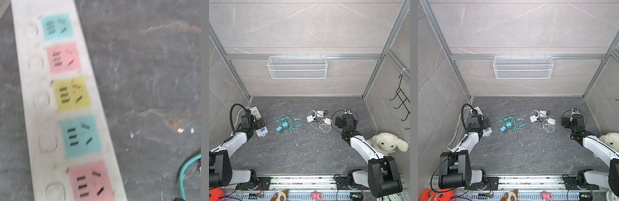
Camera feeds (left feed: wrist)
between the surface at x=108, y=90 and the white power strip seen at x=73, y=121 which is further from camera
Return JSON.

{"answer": "surface at x=108, y=90"}

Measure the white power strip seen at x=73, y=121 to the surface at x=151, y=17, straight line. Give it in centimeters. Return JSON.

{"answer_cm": 19.9}

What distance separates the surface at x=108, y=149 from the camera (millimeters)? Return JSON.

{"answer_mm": 182}

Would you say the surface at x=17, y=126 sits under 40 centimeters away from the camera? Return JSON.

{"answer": true}

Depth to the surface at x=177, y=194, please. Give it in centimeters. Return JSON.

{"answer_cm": 20.3}

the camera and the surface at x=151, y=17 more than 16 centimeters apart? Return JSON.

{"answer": true}

